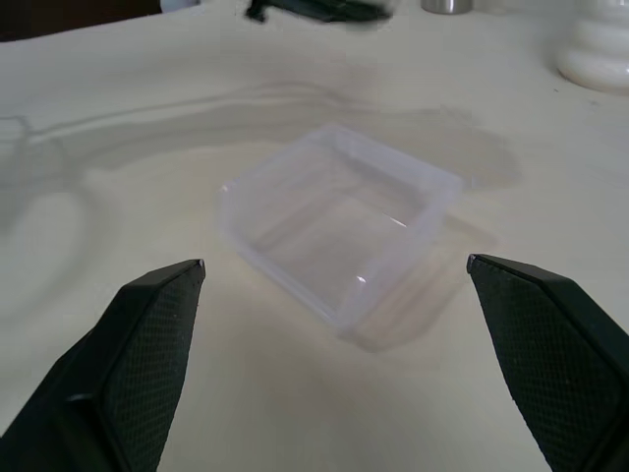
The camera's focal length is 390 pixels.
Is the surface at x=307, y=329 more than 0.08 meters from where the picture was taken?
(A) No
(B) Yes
B
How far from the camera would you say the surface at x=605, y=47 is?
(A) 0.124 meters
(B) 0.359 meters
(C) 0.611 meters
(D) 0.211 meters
B
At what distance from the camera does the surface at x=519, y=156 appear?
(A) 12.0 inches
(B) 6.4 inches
A
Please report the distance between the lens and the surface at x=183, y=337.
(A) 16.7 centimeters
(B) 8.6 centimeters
B
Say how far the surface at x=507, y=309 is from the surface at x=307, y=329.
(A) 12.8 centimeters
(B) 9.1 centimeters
A
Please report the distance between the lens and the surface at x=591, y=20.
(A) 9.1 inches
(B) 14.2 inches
B
